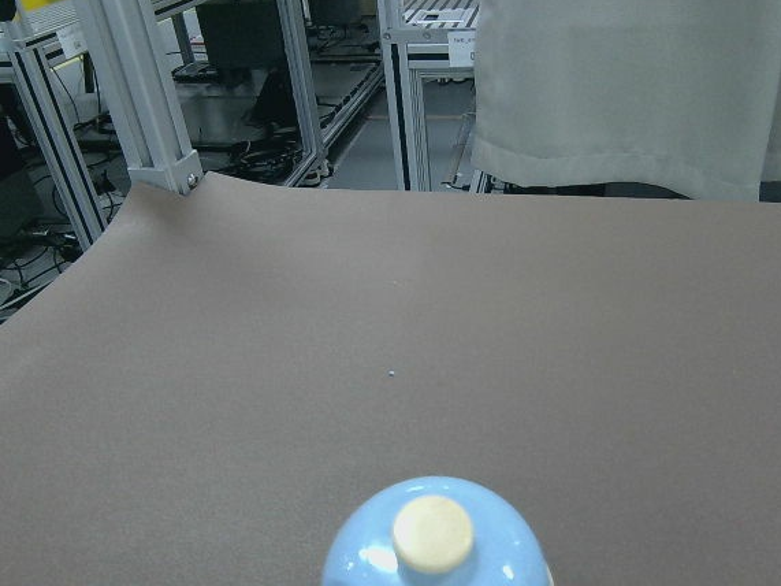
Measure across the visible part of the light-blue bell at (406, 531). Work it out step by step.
Actual span ≈ 5.1 cm
Edge pixels: (339, 531), (531, 531)
Span in pixels = 531 - 339 = 192 px
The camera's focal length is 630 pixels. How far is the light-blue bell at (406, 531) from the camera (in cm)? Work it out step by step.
Distance = focal length * actual span / span in pixels = 630 * 5.1 / 192 = 16.7 cm
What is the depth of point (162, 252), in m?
0.361
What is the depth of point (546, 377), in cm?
26.4
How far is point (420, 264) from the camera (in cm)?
34.0
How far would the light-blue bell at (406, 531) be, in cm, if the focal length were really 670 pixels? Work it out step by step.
Distance = focal length * actual span / span in pixels = 670 * 5.1 / 192 = 17.8 cm
